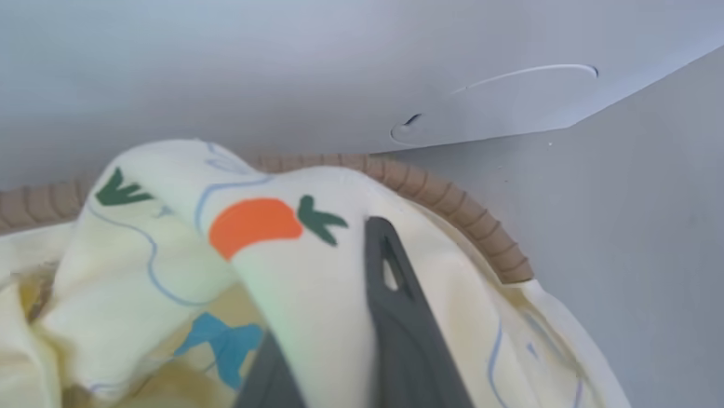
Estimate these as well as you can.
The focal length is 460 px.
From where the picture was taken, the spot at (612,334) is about 0.341 metres away.
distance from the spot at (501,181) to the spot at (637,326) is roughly 0.151 metres
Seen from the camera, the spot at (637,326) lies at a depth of 0.350 metres.
